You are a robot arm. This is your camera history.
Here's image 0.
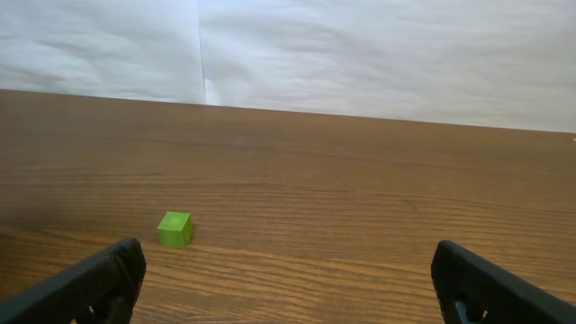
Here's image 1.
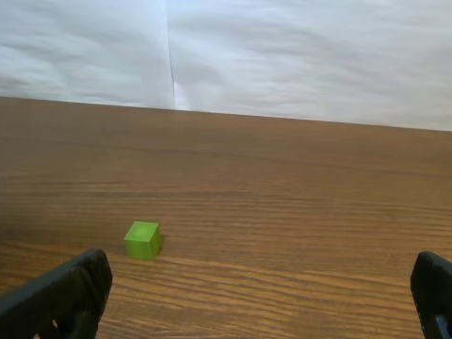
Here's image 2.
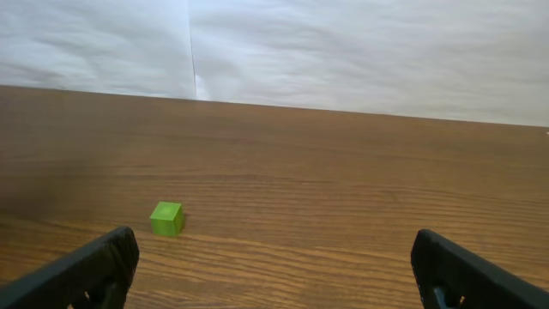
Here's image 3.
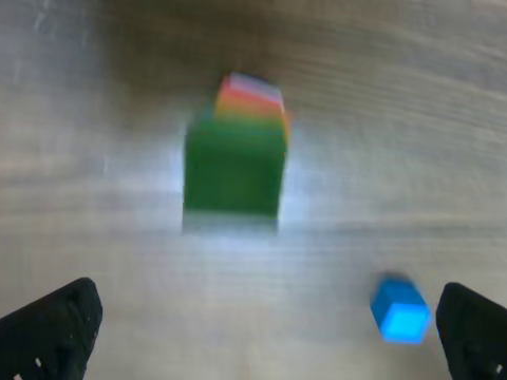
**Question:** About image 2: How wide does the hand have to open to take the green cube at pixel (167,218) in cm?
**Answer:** It's about 3.5 centimetres across.

